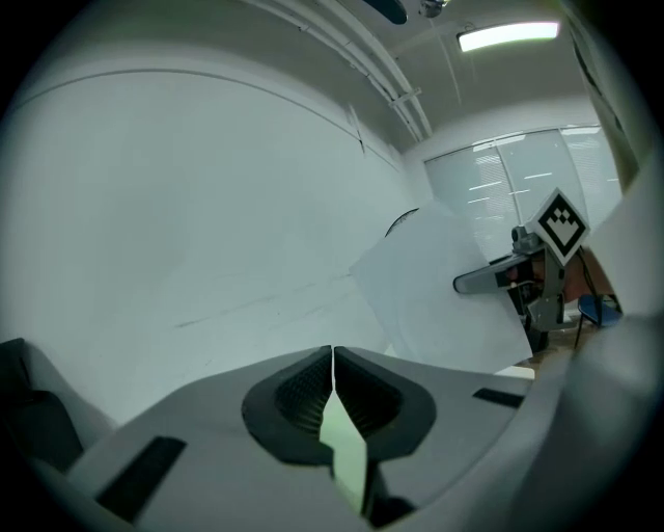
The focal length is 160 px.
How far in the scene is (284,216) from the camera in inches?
23.67

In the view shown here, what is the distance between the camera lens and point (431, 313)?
0.720 feet

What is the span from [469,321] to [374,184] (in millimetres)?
1262

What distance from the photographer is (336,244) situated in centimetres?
79.4

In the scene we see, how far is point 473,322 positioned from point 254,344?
22.81 inches

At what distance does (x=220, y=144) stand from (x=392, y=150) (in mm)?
2212

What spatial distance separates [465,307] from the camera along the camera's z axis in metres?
0.188

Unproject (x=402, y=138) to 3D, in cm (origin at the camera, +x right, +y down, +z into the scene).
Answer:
(110.0, -201.9, 193.4)

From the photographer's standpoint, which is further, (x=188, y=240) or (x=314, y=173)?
(x=314, y=173)

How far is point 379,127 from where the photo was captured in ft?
5.362

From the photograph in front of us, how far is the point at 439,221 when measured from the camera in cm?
21.6

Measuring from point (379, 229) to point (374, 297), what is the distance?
96.6 cm

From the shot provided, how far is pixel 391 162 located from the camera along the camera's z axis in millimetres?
1624

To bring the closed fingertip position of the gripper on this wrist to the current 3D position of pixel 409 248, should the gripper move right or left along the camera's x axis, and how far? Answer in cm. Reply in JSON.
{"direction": "right", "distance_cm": 11.9}

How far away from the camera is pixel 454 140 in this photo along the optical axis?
1447 mm

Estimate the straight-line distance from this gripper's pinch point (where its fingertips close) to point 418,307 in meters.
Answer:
0.180

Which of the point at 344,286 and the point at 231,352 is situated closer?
the point at 231,352

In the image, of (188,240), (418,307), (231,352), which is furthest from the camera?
(231,352)

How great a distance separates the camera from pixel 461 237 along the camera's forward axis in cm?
19.6

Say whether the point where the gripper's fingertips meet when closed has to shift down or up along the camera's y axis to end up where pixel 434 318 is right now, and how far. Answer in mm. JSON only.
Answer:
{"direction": "down", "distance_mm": 28}

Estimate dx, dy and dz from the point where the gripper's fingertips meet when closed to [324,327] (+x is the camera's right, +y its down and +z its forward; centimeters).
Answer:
(-4.3, 21.9, 56.7)

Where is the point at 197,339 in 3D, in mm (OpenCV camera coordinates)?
(-393, 211, 351)

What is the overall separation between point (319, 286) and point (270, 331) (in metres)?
0.278

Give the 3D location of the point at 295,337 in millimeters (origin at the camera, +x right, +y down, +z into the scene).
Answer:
(-144, 274, 575)

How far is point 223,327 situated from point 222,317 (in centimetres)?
3.3

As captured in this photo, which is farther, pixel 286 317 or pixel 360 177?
pixel 360 177

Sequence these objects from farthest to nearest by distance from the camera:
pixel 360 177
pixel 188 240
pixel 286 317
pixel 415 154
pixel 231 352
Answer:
pixel 415 154 > pixel 360 177 > pixel 286 317 > pixel 231 352 > pixel 188 240
